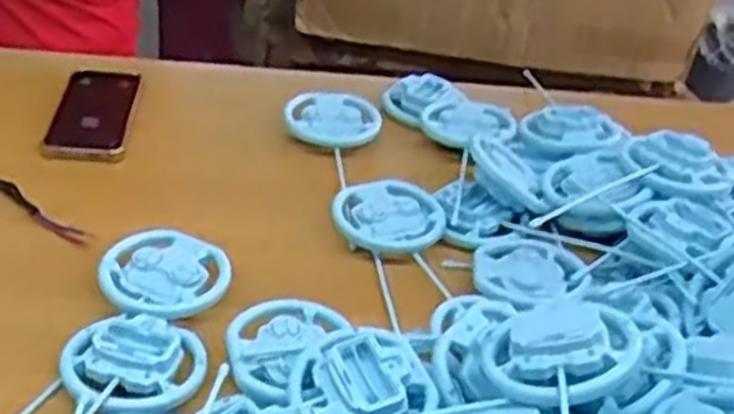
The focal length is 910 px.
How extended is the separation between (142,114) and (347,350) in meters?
0.472

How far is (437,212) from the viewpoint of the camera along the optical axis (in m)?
0.882

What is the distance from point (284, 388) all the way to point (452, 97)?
0.526m

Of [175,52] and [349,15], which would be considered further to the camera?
[175,52]

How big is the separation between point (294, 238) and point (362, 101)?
26.3 centimetres

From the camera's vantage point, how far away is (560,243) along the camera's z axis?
0.865 m

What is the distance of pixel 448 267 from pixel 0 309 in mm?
391

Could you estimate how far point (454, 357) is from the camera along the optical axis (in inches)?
27.57

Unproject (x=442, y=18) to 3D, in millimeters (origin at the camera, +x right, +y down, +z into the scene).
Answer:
(131, -327, 1578)

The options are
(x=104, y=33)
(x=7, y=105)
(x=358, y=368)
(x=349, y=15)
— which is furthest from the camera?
(x=349, y=15)

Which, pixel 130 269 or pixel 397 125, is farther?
pixel 397 125

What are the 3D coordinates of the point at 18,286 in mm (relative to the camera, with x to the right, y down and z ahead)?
(-292, 66, 756)

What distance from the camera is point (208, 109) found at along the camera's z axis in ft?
3.385

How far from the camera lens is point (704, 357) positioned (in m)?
0.629

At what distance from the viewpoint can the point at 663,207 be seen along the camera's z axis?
33.02 inches

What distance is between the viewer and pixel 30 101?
3.323 ft

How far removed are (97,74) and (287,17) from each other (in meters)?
0.621

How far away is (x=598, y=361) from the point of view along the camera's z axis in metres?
0.597

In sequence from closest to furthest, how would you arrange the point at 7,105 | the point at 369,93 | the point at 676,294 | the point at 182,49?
the point at 676,294, the point at 7,105, the point at 369,93, the point at 182,49

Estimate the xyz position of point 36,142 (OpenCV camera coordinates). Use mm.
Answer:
(-349, -68, 949)

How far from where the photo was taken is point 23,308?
28.95 inches

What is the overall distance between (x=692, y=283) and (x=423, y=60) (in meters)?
0.950

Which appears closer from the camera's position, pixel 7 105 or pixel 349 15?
pixel 7 105
